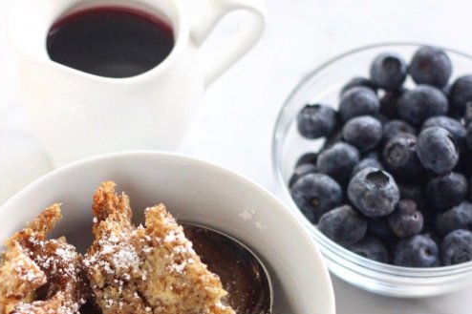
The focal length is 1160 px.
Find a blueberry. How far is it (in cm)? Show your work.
Location: (374, 192)
Endpoints: (350, 180), (396, 203)
Span in the image = sqrt((396 - 350)^2 + (203 - 180)^2) = 51 px
Physical span: about 1.6 cm
Distance = focal length * physical span / span in the image = 1160 * 1.6 / 51 = 36.4 cm
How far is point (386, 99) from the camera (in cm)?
40.3
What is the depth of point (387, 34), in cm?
44.0
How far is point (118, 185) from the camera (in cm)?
33.5
